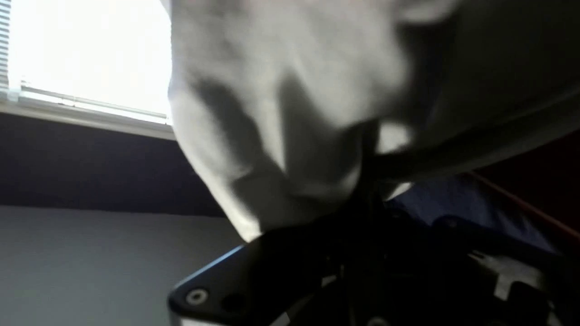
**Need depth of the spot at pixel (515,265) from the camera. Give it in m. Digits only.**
0.100

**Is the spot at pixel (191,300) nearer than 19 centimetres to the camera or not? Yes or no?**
Yes

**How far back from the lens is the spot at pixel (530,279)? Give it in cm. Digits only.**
9.8

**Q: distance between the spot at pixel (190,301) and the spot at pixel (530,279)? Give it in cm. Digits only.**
9.7

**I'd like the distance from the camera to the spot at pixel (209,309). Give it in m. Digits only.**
0.082

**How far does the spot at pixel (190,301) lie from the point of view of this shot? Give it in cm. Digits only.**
8.3

